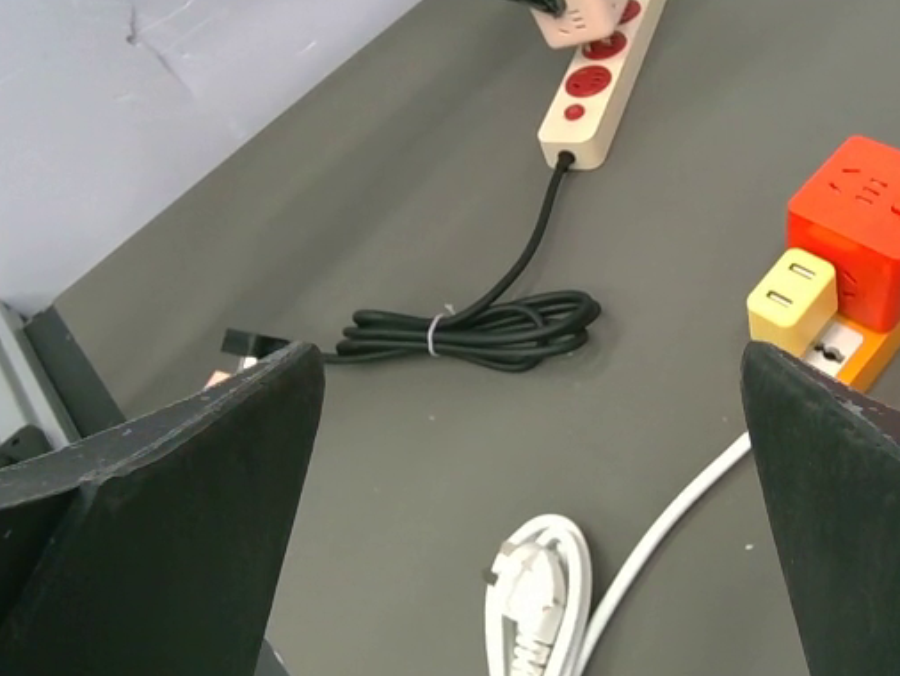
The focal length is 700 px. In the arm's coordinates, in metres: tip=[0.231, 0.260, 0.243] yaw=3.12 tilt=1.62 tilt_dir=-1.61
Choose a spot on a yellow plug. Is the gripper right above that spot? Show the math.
Yellow plug: pixel (792, 303)
Spot straight below the gripper: (681, 640)
Offset right in the image ~ 0.077 m
Offset up in the image ~ 0.114 m
Image right, in the arm's axes = (cos(yaw), sin(yaw)) = (cos(3.12), sin(3.12)) = (-1.000, 0.022)
Image up, in the arm's axes = (-sin(yaw), cos(yaw)) = (-0.022, -1.000)
Move = offset right * image right + offset up * image up = 0.077 * (-1.000, 0.022) + 0.114 * (-0.022, -1.000) = (-0.080, -0.112) m
Target = tip + move = (0.231, 0.260) + (-0.080, -0.112) = (0.151, 0.148) m
Length of the move = sqrt((-0.080)**2 + (-0.112)**2) = 0.138 m
Lined up (within 0.02 m)? 0.138 >= 0.02, so no
